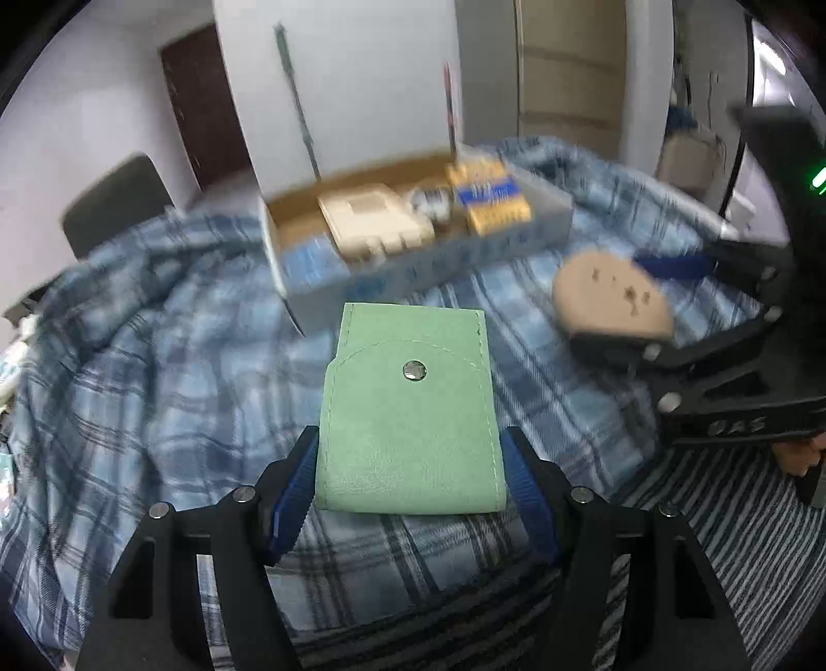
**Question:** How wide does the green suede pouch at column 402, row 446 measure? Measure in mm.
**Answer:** My estimate is 69 mm.

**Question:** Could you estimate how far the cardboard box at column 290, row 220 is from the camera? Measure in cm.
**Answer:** Approximately 30.3 cm.

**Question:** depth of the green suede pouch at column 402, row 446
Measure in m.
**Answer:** 0.114 m, roughly.

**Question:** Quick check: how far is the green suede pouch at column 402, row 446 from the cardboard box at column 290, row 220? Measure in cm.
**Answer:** My estimate is 28.7 cm.

